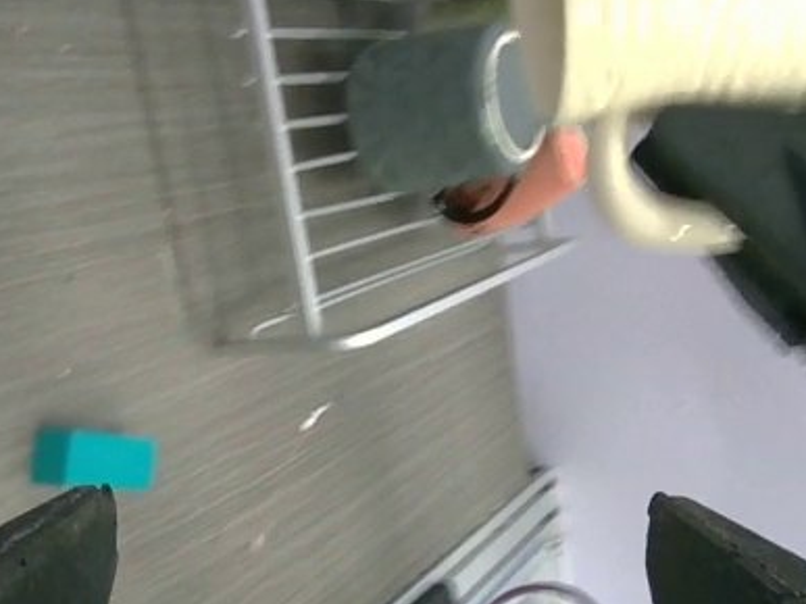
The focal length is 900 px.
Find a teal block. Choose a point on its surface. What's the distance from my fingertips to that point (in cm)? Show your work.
Where the fingertips would meet: pixel (378, 505), depth ≈ 14.9 cm
Teal block: pixel (92, 455), depth ≈ 40.1 cm
Forward = object depth − fingertip depth = 40.1 − 14.9 = 25.2 cm
Right of the fingertips ≈ -13.1 cm
Down from the fingertips ≈ 0.8 cm
Straight-line distance = √(forward² + right² + down²) = √(25.2² + (-13.1)² + 0.8²) = 28.4 cm
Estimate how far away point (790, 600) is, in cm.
9.6
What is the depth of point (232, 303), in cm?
50.7
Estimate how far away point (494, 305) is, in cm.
77.0
